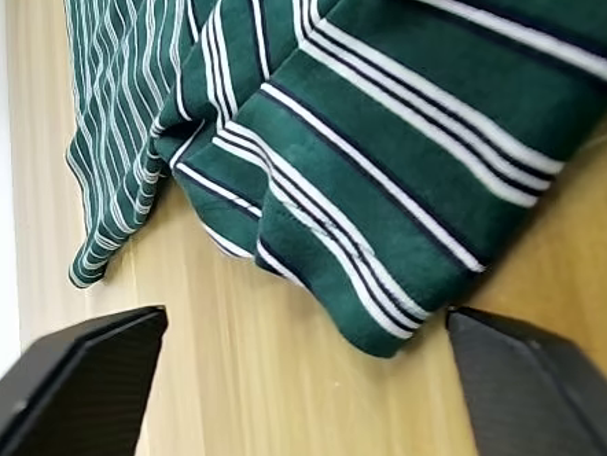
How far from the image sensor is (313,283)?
11.1cm

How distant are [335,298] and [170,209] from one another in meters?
0.141

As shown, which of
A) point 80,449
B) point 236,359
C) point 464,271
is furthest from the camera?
point 236,359

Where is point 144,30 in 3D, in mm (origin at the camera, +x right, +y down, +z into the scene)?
(-85, -104, 233)

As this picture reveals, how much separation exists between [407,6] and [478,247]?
5.2 centimetres

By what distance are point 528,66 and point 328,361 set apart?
0.306ft

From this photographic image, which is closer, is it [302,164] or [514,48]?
[514,48]

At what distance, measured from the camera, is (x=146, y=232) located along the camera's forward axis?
9.73 inches

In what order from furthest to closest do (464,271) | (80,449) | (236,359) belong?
(236,359) > (464,271) > (80,449)

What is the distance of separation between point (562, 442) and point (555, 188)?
0.163 ft

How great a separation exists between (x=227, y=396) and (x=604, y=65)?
16.4 cm

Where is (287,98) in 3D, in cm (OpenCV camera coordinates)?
(-0.4, -3.4, 11.5)

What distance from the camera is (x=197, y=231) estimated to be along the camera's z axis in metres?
0.197

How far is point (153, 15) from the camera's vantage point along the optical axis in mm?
224

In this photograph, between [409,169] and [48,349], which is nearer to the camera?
[48,349]

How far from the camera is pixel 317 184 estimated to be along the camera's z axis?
10.9 cm

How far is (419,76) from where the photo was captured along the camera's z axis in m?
0.091

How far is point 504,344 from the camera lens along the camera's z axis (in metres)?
0.069

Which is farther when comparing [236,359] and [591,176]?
[236,359]

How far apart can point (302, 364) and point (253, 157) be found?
7.1cm

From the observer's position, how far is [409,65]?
0.092 m

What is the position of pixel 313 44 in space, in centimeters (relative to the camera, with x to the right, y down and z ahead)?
(0.2, -4.5, 10.7)

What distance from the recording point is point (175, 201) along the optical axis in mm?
217
